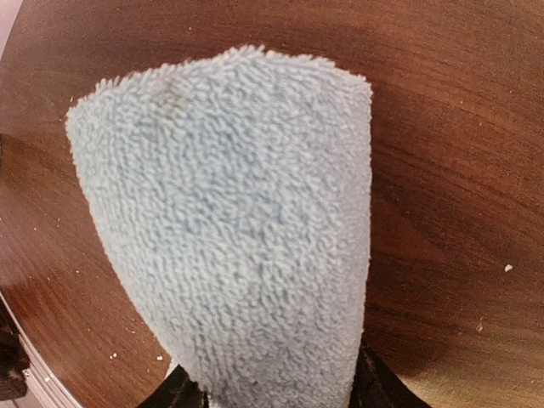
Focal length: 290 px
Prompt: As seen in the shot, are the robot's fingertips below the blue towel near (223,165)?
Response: Yes.

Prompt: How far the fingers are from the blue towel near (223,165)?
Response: Approx. 7.2 cm.

